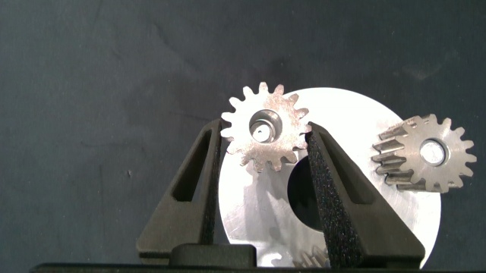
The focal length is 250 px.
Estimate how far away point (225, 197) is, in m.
0.158
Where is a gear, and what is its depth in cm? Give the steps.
Position in the image: (262, 109)
Edges: (228, 127), (310, 127)
Size in pixels = 310 - 228 = 82 px
Physical size ≈ 3.6 cm
Distance from the camera = focal length × physical size / size in pixels = 250 × 3.6 / 82 = 11.0 cm
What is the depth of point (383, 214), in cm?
7.3
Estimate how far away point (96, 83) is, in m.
0.184
